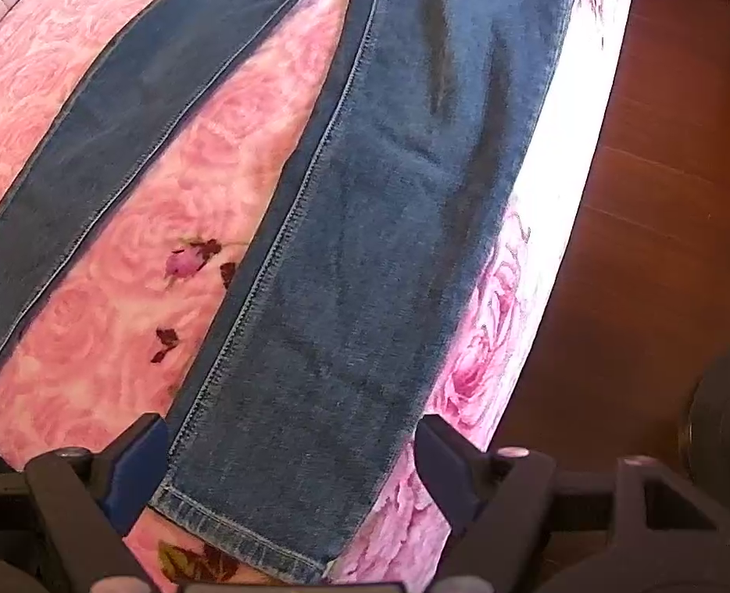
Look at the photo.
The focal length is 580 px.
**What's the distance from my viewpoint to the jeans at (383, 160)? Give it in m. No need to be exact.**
0.43 m

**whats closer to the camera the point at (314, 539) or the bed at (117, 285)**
the point at (314, 539)

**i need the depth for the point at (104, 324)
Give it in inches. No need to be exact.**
17 in

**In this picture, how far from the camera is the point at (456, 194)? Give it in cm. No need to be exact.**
41 cm

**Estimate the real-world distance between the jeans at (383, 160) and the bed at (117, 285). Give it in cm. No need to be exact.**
23 cm

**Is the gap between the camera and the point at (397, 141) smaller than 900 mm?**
yes

